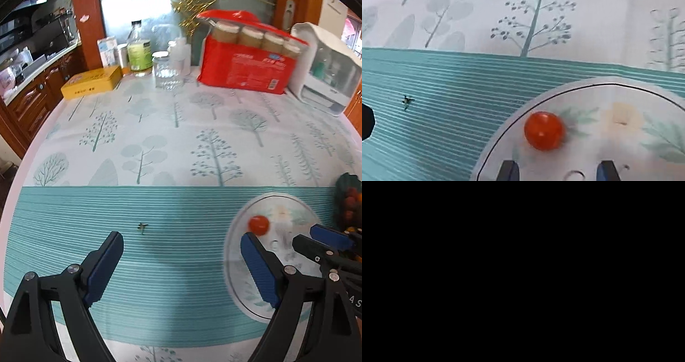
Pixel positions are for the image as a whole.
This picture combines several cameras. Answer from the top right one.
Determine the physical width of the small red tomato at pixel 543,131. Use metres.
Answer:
0.030 metres
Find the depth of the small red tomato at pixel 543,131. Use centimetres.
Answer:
19.1 centimetres
